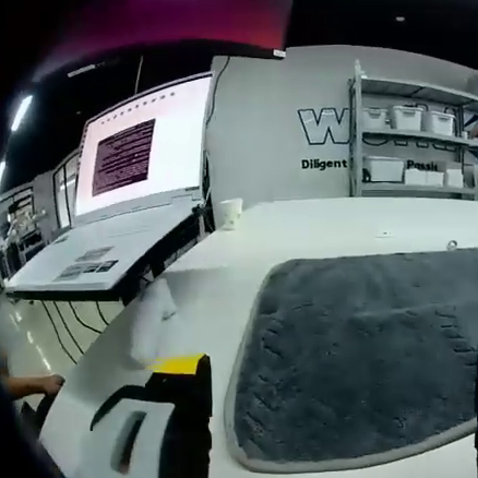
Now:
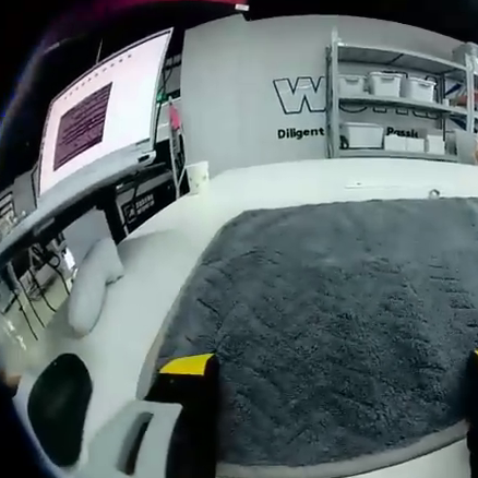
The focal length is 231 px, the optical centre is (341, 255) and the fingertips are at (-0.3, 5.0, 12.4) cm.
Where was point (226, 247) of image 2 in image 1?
[280, 298]
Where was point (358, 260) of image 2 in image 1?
[389, 312]
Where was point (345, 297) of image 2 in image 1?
[380, 343]
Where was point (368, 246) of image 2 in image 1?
[397, 299]
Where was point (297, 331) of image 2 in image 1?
[344, 369]
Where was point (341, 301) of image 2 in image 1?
[376, 347]
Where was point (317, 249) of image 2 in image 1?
[356, 302]
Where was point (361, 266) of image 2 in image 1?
[392, 317]
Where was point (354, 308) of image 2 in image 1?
[386, 352]
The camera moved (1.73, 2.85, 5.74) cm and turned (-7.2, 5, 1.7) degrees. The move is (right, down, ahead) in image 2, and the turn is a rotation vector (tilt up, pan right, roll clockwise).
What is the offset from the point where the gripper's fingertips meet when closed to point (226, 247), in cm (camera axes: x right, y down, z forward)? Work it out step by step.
In image 1: (280, 298)
Lens distortion: too large to triangulate
Estimated depth ~ 23.0 cm
Right of the camera ~ -12.5 cm
Down from the camera ~ -0.9 cm
Offset = (right, down, depth) - fingertips = (-12.5, -0.9, 23.0) - (-0.3, 5.0, 12.4) = (-12.2, -5.9, 10.6) cm
If I closed now, would that point be between the fingertips? no
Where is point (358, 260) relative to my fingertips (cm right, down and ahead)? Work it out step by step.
In image 1: (389, 312)
Lens distortion: too large to triangulate
Estimated depth ~ 20.4 cm
Right of the camera = (x - centre x) * depth / focal length = (358 - 341) * 20.4 / 231 = 1.5 cm
Down from the camera = (y - centre y) * depth / focal length = (260 - 255) * 20.4 / 231 = 0.4 cm
Offset = (right, down, depth) - fingertips = (1.5, 0.4, 20.4) - (-0.3, 5.0, 12.4) = (1.8, -4.6, 8.0) cm
If I closed now, would that point be between the fingertips? no
